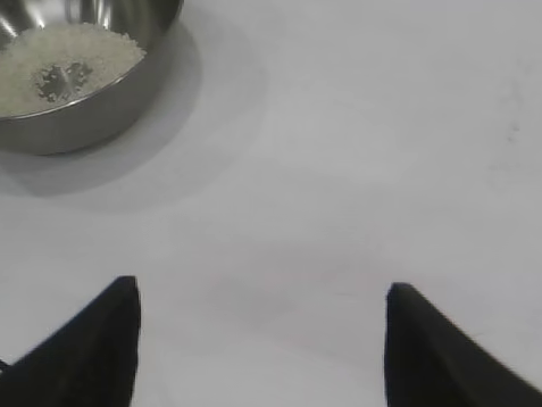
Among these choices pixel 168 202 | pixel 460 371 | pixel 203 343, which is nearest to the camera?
pixel 460 371

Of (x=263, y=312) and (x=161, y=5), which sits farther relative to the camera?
(x=161, y=5)

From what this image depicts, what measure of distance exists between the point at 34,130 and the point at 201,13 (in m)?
0.175

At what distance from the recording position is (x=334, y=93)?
1.266ft

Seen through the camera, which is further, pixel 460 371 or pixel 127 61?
pixel 127 61

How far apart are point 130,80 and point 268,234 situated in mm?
115

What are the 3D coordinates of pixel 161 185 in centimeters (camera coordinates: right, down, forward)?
(-6.6, -1.1, 35.1)

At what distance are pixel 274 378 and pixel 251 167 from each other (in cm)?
12.6

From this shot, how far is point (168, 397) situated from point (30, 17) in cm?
28.6

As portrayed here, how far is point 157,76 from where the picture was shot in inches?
13.59

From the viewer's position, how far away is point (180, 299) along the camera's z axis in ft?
1.029

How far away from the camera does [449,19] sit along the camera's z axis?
0.420m

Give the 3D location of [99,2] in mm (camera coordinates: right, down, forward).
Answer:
(-124, -145, 414)

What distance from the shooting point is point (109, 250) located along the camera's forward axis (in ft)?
1.080

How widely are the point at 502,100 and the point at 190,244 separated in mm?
222

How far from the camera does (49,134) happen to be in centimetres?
31.9

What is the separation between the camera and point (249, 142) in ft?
1.201

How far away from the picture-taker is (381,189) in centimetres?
34.7

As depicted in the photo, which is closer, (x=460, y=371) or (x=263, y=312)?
(x=460, y=371)

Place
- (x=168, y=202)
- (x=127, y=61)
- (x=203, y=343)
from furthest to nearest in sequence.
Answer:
(x=127, y=61), (x=168, y=202), (x=203, y=343)

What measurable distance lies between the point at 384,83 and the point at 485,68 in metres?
0.071

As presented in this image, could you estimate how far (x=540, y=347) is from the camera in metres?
0.299

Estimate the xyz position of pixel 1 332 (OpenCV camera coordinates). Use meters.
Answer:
(-0.138, 0.066, 0.306)
